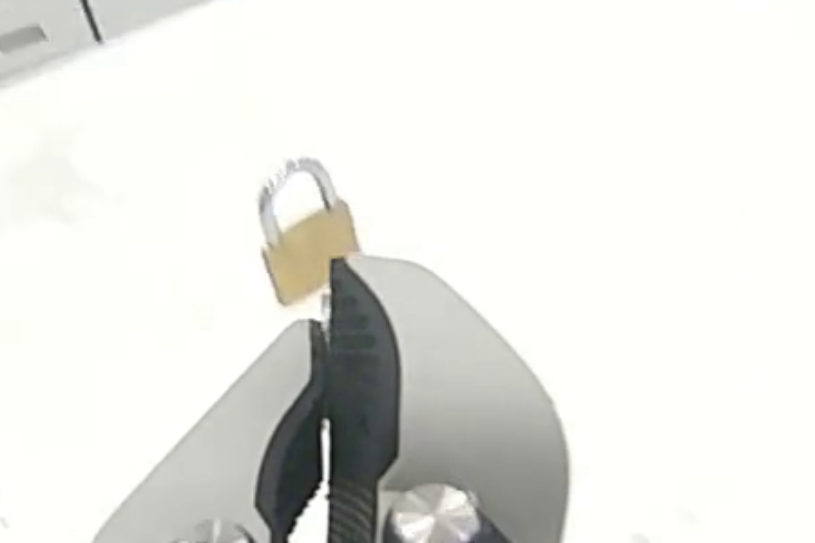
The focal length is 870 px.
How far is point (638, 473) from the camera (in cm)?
28.0
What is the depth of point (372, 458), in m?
0.107
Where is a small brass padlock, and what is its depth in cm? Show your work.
Position in the image: (299, 250)
Endpoints: (265, 243), (347, 210)
Apparent size = √((347 - 265)² + (243 - 210)²) = 88 px
Real size ≈ 3.9 cm
Distance = focal length × real size / apparent size = 870 × 3.9 / 88 = 38.6 cm
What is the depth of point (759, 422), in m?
0.282
